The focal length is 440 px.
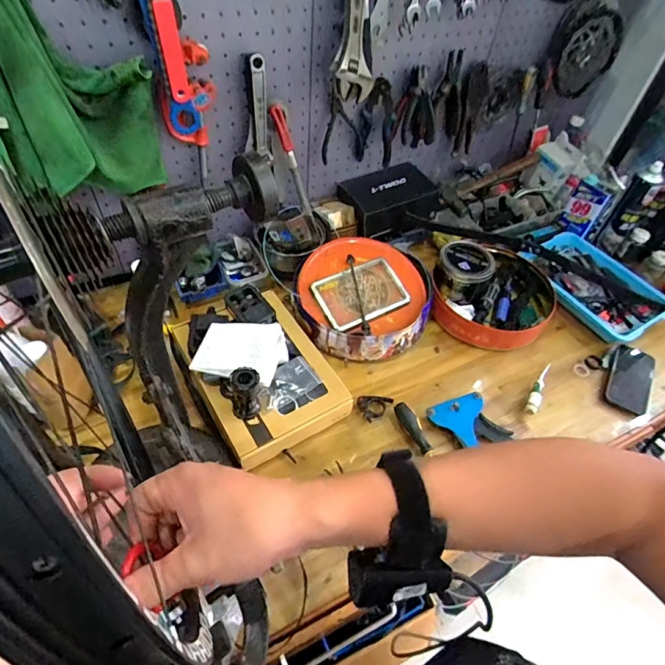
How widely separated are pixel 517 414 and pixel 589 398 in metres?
0.168

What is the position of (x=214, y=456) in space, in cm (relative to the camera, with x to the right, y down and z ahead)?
(-19.9, 21.0, 73.9)

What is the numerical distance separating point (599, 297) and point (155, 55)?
107.2 centimetres

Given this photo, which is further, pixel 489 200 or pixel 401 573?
pixel 489 200

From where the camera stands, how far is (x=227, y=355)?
2.518ft

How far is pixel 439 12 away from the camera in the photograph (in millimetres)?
866

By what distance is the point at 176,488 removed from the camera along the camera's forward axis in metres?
0.277

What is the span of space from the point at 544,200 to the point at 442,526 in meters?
1.178

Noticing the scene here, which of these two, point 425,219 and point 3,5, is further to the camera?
point 425,219

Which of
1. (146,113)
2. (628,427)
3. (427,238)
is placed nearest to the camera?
(146,113)

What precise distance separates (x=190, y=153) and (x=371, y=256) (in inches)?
16.64

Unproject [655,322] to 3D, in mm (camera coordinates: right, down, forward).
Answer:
(790, -25, 1070)

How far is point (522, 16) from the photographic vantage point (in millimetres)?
933

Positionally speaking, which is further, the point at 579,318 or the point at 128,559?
the point at 579,318

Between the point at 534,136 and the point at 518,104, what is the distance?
0.163 metres

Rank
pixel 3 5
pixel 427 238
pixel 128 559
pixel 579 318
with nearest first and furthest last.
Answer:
1. pixel 128 559
2. pixel 3 5
3. pixel 579 318
4. pixel 427 238

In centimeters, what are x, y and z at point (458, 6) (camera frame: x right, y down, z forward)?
(24.2, -62.4, 83.7)

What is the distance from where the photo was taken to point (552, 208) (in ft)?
3.968

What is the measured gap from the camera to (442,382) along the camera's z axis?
89.5cm

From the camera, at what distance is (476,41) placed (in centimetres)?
93.6

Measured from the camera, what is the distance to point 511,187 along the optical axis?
4.069 ft

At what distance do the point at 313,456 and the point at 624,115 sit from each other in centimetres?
113.2

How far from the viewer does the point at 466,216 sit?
1156 millimetres
